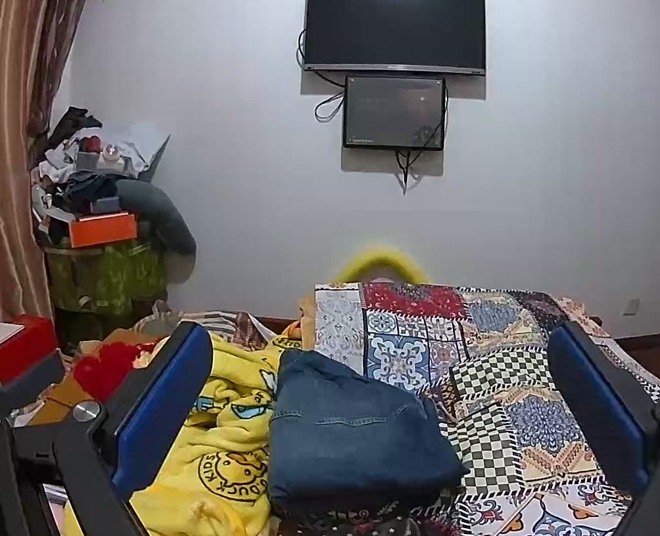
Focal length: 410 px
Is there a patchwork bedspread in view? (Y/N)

Y.

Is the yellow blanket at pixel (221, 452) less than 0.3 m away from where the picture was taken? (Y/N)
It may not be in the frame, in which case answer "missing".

N.

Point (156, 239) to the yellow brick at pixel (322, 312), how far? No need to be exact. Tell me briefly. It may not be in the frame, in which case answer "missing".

missing

